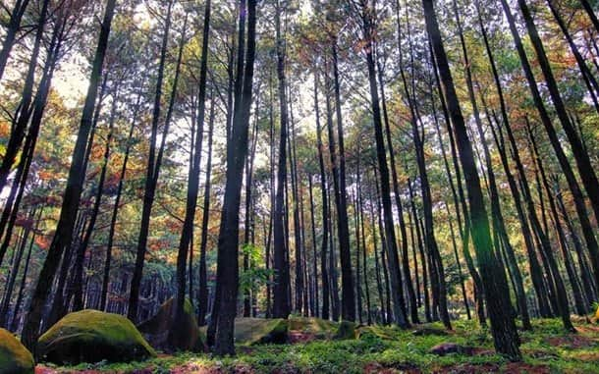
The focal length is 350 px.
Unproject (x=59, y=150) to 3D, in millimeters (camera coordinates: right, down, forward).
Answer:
(-12358, -1870, 18219)

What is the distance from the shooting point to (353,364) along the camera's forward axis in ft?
20.3

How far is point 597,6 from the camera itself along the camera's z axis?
11383 mm

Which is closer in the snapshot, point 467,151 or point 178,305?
point 467,151

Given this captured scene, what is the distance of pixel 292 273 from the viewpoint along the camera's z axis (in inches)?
1563

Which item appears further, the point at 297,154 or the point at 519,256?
the point at 519,256

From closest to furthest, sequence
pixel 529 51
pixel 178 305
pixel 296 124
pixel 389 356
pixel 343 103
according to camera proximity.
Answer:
pixel 389 356
pixel 178 305
pixel 529 51
pixel 343 103
pixel 296 124

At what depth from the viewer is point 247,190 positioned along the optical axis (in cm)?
1766

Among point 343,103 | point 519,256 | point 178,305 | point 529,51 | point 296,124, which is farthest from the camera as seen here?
point 519,256

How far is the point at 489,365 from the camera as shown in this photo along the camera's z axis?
5535mm

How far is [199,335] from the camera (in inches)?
424

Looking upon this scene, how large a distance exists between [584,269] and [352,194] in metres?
16.9

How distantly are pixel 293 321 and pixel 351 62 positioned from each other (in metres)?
11.9

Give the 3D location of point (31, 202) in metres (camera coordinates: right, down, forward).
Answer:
(-11.88, 0.70, 15.71)

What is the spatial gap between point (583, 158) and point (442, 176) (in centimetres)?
1353

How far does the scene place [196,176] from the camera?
1288 centimetres

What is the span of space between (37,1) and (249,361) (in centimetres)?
1325

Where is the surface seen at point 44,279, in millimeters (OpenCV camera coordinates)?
(-4831, 1750, 6711)

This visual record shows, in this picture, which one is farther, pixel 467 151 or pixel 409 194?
pixel 409 194

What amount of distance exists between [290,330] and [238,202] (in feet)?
24.2

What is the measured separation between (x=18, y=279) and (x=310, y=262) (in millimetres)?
26953

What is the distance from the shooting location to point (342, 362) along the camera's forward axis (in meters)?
6.36

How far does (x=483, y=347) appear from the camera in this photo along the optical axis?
7.87 metres
